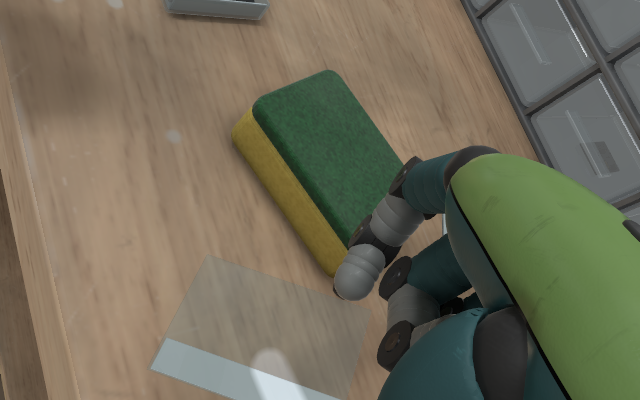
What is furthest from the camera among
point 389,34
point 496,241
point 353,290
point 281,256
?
point 389,34

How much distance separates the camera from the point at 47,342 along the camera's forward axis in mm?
226

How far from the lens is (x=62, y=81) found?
9.76 inches

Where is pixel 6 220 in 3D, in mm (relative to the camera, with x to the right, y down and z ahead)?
(-412, 27, 740)

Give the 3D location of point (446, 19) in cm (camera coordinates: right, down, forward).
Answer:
(10.5, -15.0, 46.6)

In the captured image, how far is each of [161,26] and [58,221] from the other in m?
0.123

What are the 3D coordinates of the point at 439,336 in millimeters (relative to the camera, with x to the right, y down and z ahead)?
(22, 25, 101)

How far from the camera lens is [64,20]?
26.2 centimetres

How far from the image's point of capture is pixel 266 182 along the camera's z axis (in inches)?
11.05

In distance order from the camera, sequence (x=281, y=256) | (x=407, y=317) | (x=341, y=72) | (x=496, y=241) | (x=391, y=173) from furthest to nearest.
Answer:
(x=341, y=72)
(x=391, y=173)
(x=281, y=256)
(x=407, y=317)
(x=496, y=241)

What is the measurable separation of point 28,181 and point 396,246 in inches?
5.82

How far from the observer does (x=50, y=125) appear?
236 millimetres

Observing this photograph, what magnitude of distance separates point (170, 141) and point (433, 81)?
0.223 m

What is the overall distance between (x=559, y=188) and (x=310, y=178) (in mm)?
158

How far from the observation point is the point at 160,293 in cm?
23.2

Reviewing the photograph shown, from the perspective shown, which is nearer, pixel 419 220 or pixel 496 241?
pixel 496 241

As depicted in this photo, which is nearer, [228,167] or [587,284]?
[587,284]

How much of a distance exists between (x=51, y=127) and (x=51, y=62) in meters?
0.033

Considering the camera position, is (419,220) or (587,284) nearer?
(587,284)

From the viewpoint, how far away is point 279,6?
1.158ft

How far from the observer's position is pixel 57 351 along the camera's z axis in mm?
215

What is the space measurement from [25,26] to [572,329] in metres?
0.255

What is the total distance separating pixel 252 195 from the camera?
0.917 feet
